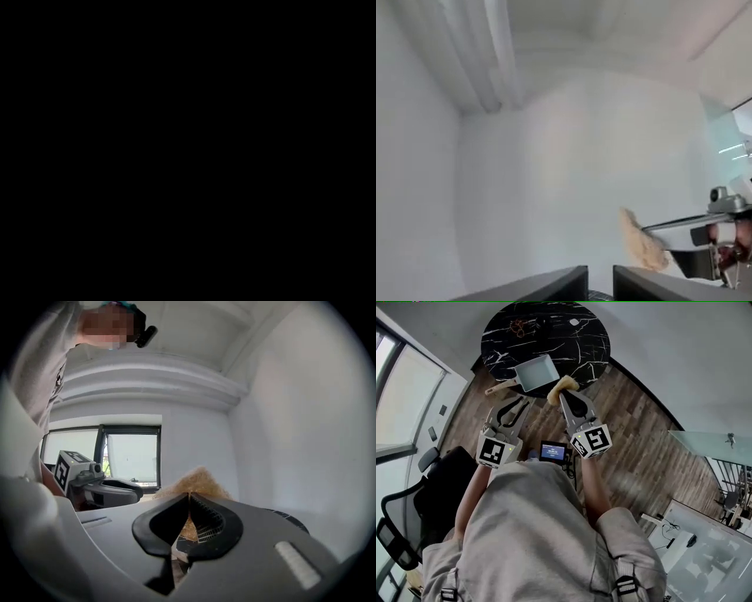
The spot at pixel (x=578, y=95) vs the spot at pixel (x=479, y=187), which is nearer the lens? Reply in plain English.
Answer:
the spot at pixel (x=479, y=187)
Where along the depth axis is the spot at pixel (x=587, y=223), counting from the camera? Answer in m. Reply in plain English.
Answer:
The spot at pixel (x=587, y=223) sits about 0.994 m away.
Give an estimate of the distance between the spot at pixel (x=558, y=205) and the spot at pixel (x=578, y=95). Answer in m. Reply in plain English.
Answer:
The distance is about 0.918 m.
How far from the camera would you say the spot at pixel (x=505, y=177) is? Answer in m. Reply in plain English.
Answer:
Its depth is about 1.124 m.
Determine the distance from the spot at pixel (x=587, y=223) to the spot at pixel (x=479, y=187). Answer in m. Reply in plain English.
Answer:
About 0.804 m.
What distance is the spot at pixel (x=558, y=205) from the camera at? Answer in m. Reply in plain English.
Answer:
Around 1.047 m.
